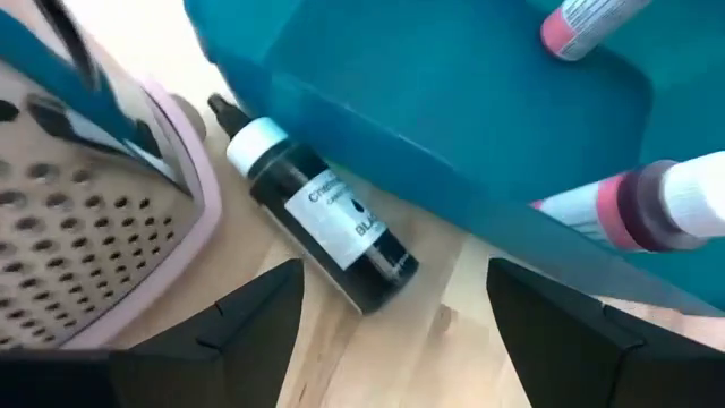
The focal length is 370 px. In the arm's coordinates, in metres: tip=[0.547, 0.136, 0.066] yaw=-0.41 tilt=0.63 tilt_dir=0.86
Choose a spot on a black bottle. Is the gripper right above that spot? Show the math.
Black bottle: pixel (324, 232)
Going straight down, the gripper lands at: (367, 280)
Error right in the picture ≈ -0.018 m
Error up in the picture ≈ 0.019 m
Picture right, in the arm's axes = (cos(yaw), sin(yaw)) = (cos(-0.41), sin(-0.41)) = (0.917, -0.399)
Picture up, in the arm's axes = (-sin(yaw), cos(yaw)) = (0.399, 0.917)
Move = error right * picture right + error up * picture up = -0.018 * (0.917, -0.399) + 0.019 * (0.399, 0.917) = (-0.009, 0.025) m
New position = tip + move = (0.547, 0.136) + (-0.009, 0.025) = (0.538, 0.161) m
Distance to move = sqrt((-0.009)^2 + 0.025^2) = 0.027 m
Lined up (within 0.02 m)? 0.027 >= 0.02, so no
